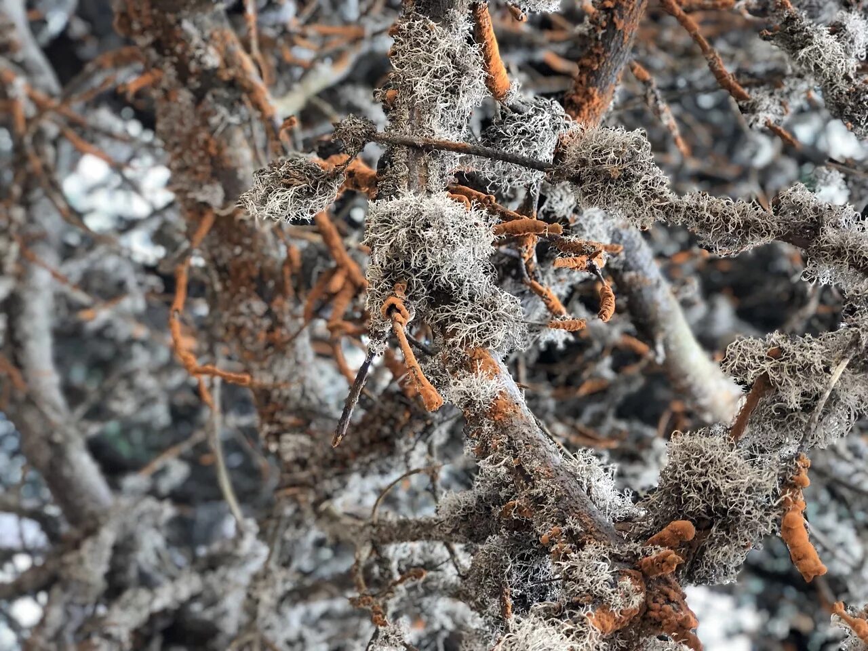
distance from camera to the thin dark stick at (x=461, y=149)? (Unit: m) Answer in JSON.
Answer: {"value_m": 0.515}
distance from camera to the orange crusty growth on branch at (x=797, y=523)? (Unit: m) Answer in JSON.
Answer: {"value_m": 0.462}
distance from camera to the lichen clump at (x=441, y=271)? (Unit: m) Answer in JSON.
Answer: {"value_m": 0.497}
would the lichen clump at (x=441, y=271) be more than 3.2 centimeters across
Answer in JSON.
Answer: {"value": true}
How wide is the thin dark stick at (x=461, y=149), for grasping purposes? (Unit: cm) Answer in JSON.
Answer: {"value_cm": 0.4}
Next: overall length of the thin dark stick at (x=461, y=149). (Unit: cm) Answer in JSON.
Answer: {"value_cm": 7.8}
